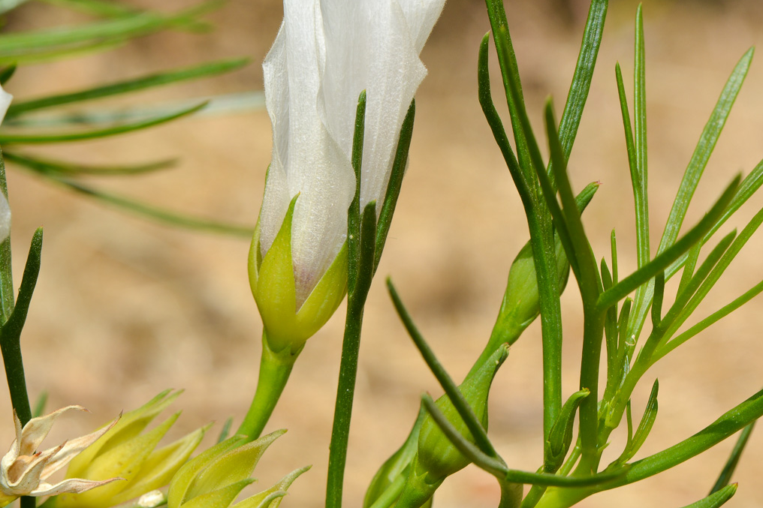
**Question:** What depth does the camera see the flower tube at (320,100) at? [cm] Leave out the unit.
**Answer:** 8

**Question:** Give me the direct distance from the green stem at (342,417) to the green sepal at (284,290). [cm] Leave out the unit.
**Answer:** 1

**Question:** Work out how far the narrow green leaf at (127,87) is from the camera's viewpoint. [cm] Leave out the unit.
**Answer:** 13

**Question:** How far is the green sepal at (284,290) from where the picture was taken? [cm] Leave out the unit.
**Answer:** 9

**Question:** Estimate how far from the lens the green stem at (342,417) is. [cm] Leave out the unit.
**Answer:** 8

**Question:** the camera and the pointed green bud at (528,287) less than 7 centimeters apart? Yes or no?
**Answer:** no

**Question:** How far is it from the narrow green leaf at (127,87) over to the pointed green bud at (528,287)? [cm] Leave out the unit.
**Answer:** 6

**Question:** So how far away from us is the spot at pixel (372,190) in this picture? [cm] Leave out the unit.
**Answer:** 8

